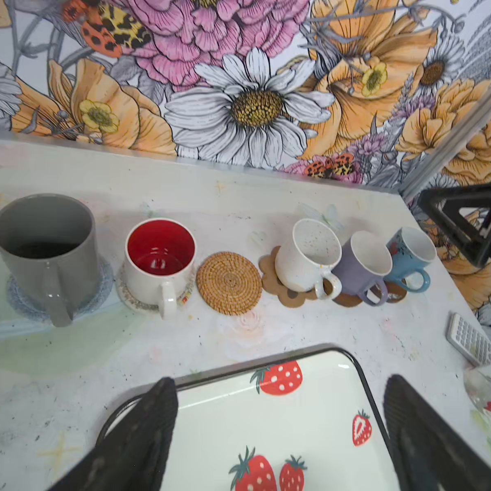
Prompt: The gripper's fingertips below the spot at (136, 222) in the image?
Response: yes

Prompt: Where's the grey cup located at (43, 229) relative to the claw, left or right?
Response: left

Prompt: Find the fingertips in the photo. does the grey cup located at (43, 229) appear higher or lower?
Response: higher

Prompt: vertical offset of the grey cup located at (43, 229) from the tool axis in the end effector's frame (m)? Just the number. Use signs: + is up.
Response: -0.048

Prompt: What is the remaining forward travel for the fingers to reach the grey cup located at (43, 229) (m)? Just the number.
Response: 0.230

